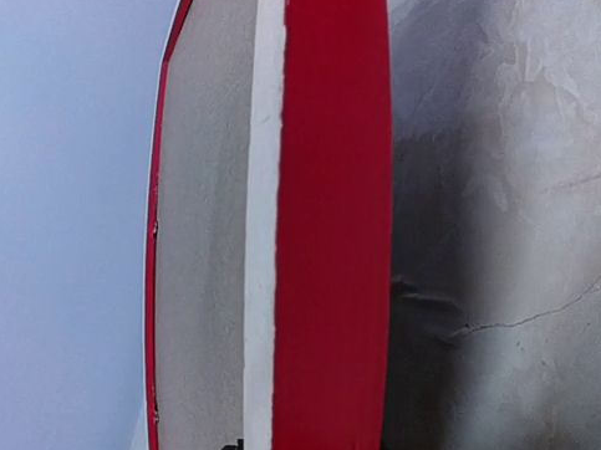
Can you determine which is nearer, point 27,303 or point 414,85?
point 414,85

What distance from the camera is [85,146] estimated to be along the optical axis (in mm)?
565

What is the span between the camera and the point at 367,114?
7.3 centimetres

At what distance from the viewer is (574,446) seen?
9.4 centimetres

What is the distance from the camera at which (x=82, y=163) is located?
567 mm

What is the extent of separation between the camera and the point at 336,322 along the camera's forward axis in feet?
0.219

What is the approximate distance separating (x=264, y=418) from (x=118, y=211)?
0.591m

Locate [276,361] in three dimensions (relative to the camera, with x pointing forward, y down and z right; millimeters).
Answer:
(63, 20, -4)

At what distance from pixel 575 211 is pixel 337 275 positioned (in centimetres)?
9.9

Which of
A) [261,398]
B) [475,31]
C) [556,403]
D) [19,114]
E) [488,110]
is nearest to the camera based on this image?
[261,398]

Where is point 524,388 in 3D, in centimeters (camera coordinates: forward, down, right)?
(11.7, 5.0, 6.9)

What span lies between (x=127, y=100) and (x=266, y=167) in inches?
23.07

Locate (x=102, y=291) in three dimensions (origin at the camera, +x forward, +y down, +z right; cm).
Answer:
(60.0, 9.6, -29.2)

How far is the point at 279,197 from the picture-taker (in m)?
0.066

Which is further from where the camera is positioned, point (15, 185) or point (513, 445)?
point (15, 185)

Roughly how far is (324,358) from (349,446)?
16 millimetres

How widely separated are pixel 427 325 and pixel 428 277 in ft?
0.066

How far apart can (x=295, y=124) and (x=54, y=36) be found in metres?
0.630

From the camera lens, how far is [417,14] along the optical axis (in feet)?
0.833

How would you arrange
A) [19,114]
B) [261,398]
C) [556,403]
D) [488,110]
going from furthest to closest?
[19,114]
[488,110]
[556,403]
[261,398]

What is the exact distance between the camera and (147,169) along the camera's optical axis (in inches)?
23.65

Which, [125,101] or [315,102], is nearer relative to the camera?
[315,102]

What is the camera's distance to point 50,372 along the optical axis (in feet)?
1.911
